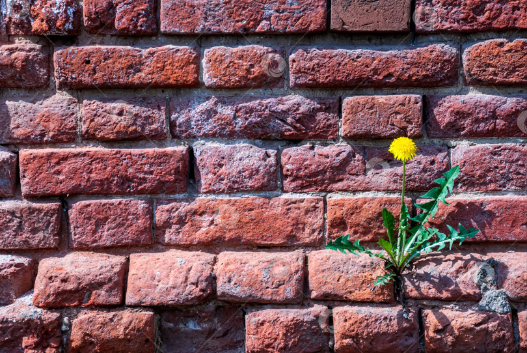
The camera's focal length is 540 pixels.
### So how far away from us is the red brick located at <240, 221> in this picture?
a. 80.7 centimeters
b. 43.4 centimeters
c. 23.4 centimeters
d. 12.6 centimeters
a. 80.7 centimeters

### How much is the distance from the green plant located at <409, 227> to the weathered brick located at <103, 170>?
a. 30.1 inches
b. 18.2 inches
b. 18.2 inches

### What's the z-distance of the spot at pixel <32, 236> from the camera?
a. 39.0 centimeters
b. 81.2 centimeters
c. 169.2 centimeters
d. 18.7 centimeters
b. 81.2 centimeters

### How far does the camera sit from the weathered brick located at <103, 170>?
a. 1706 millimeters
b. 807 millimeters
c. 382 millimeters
b. 807 millimeters

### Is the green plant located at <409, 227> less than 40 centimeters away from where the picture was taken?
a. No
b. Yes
a. No

